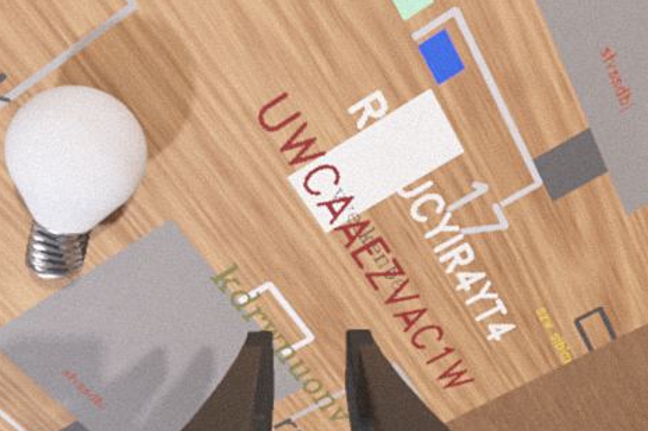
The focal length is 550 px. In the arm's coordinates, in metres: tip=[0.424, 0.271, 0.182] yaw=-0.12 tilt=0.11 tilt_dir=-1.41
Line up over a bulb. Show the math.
Bulb: pixel (71, 170)
Where the gripper would land: (294, 169)
Error right in the image ~ -0.088 m
Error up in the image ~ 0.021 m
Image right, in the arm's axes = (cos(yaw), sin(yaw)) = (cos(-0.12), sin(-0.12)) = (0.993, -0.120)
Image up, in the arm's axes = (-sin(yaw), cos(yaw)) = (0.120, 0.993)
Move = error right * image right + error up * image up = -0.088 * (0.993, -0.120) + 0.021 * (0.120, 0.993) = (-0.085, 0.031) m
Target = tip + move = (0.424, 0.271) + (-0.085, 0.031) = (0.339, 0.302) m
Distance to move = sqrt((-0.085)**2 + 0.031**2) = 0.090 m
Lined up already (within 0.02 m)? 0.090 >= 0.02, so no
